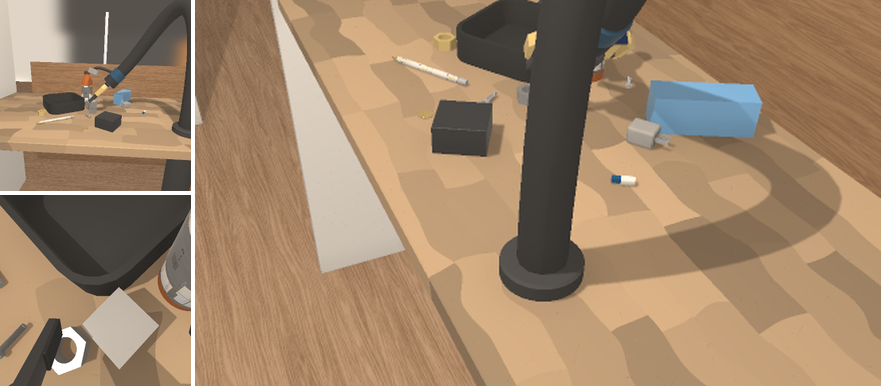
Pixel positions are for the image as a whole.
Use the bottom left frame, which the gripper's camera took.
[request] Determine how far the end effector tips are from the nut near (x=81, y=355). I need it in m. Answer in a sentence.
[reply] The distance from the fingertips to the nut near (x=81, y=355) is 0.050 m.
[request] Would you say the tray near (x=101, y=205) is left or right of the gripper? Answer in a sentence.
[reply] Horizontally, the tray near (x=101, y=205) is offset from the gripper to the left.
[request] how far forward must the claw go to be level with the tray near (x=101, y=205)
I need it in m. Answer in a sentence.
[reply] Moving straight along its axis, the tool tip reaches the level of the tray near (x=101, y=205) after 0.120 m.
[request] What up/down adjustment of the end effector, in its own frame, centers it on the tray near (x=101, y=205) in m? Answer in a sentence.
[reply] Seen from the wrist camera, the tray near (x=101, y=205) sits off the gripper axis vertically, at 0.068 m up.
